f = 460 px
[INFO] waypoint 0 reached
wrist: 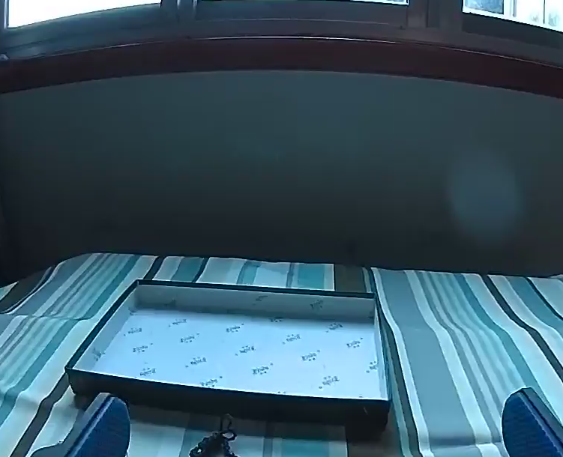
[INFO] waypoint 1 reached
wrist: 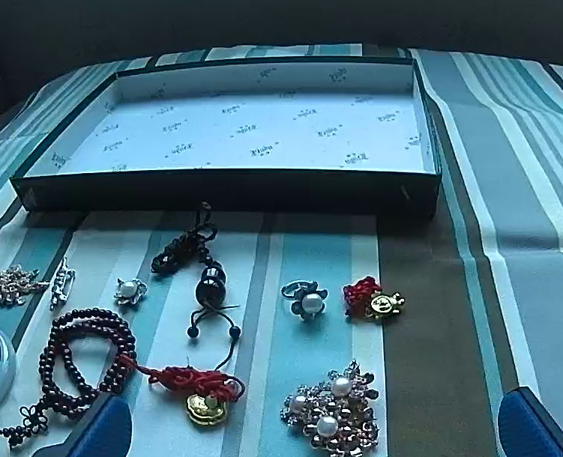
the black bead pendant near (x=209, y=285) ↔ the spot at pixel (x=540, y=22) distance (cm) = 85.1
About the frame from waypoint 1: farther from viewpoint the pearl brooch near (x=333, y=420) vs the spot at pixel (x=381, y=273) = spot at pixel (x=381, y=273)
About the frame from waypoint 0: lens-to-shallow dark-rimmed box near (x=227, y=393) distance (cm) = 40.2
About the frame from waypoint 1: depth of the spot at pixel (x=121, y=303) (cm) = 26.1
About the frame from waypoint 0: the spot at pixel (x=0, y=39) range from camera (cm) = 98.1
